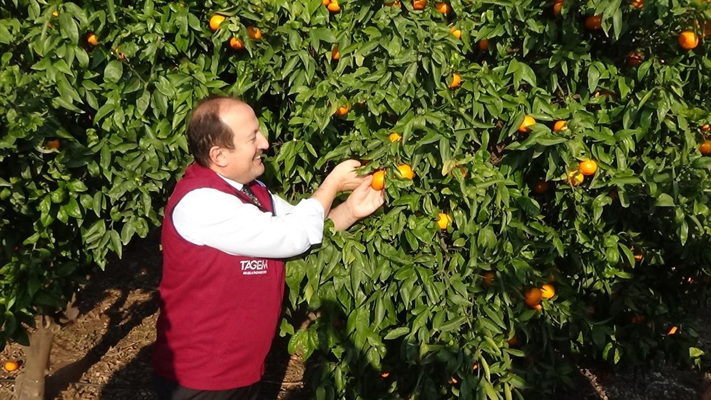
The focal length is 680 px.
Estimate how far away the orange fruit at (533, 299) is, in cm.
231.4
